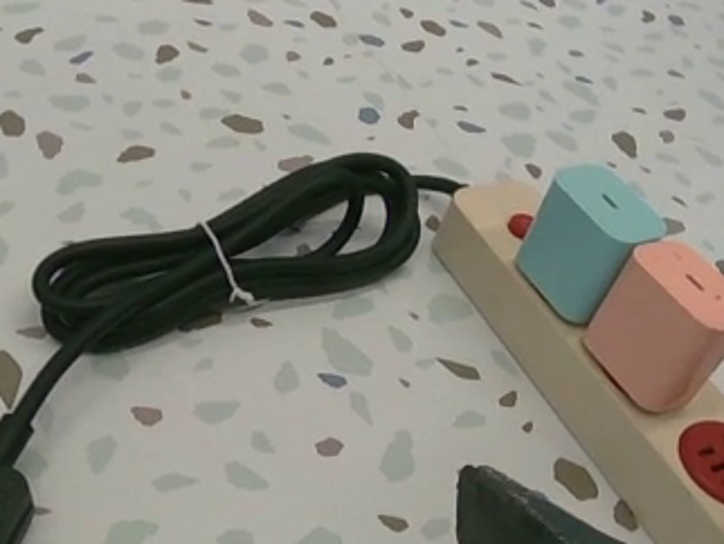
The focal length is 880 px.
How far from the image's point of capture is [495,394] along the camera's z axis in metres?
0.352

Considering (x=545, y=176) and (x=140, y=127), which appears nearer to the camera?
(x=140, y=127)

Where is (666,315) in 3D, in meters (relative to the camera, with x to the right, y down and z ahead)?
(0.100, 0.015, 0.304)

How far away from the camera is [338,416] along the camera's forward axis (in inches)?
12.71

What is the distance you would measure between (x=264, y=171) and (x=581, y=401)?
179mm

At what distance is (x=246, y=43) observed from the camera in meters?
0.502

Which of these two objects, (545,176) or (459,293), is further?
(545,176)

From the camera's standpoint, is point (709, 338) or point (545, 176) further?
point (545, 176)

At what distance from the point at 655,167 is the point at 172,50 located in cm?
27.1

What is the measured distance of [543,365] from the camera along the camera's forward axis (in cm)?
35.9

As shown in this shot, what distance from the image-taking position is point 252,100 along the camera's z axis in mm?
462

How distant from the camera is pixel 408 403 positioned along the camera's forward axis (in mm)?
336

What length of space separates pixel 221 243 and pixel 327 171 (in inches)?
2.16

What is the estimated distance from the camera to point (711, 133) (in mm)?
550

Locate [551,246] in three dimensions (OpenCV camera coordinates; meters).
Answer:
(0.071, -0.009, 0.345)

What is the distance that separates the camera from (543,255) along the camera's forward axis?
0.350 meters

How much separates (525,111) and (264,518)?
1.033 ft

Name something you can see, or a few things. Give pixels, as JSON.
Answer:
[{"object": "black cord", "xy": [212, 270]}]
